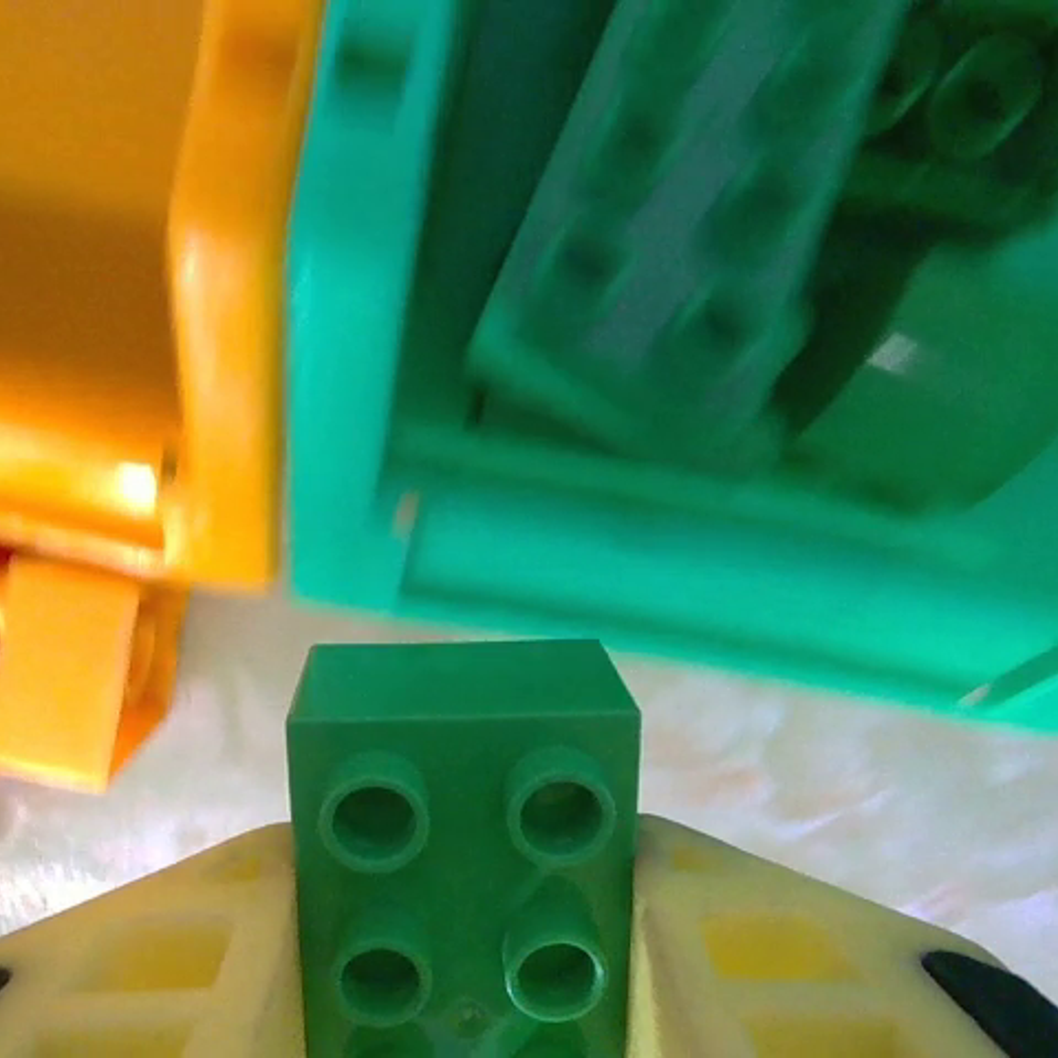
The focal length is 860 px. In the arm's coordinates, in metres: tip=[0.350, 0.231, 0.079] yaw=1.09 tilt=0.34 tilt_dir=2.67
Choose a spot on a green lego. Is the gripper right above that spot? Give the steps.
Green lego: at (463, 805)
Going straight down, the gripper lands at: (463, 866)
Gap right in the picture ≈ -0.001 m
Gap up in the picture ≈ 0.014 m
Picture right, in the arm's axes = (cos(yaw), sin(yaw)) = (cos(1.09), sin(1.09)) = (0.462, 0.887)
Picture up, in the arm's axes = (-sin(yaw), cos(yaw)) = (-0.887, 0.462)
Move = gap right × picture right + gap up × picture up = -0.001 × (0.462, 0.887) + 0.014 × (-0.887, 0.462) = (-0.013, 0.006) m
Goal = tip + move = (0.350, 0.231) + (-0.013, 0.006) = (0.337, 0.237) m
Distance to move = √((-0.013)² + 0.006²) = 0.014 m
Lined up (within 0.02 m)? 0.014 < 0.02, so yes
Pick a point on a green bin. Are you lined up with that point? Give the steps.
Green bin: at (662, 541)
Going straight down, the gripper lands at: (463, 866)
Gap right in the picture ≈ 0.026 m
Gap up in the picture ≈ 0.033 m
Picture right, in the arm's axes = (cos(yaw), sin(yaw)) = (cos(1.09), sin(1.09)) = (0.462, 0.887)
Picture up, in the arm's axes = (-sin(yaw), cos(yaw)) = (-0.887, 0.462)
Move = gap right × picture right + gap up × picture up = 0.026 × (0.462, 0.887) + 0.033 × (-0.887, 0.462) = (-0.017, 0.038) m
Goal = tip + move = (0.350, 0.231) + (-0.017, 0.038) = (0.333, 0.269) m
Distance to move = √((-0.017)² + 0.038²) = 0.042 m
Lined up (within 0.02 m)? 0.042 ≥ 0.02, so no
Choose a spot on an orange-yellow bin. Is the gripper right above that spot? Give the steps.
Orange-yellow bin: at (1, 265)
Going straight down, the gripper lands at: (463, 866)
Gap right in the picture ≈ -0.076 m
Gap up in the picture ≈ 0.079 m
Picture right, in the arm's axes = (cos(yaw), sin(yaw)) = (cos(1.09), sin(1.09)) = (0.462, 0.887)
Picture up, in the arm's axes = (-sin(yaw), cos(yaw)) = (-0.887, 0.462)
Move = gap right × picture right + gap up × picture up = -0.076 × (0.462, 0.887) + 0.079 × (-0.887, 0.462) = (-0.105, -0.031) m
Goal = tip + move = (0.350, 0.231) + (-0.105, -0.031) = (0.245, 0.200) m
Distance to move = √((-0.105)² + (-0.031)²) = 0.109 m
Lined up (within 0.02 m)? 0.109 ≥ 0.02, so no
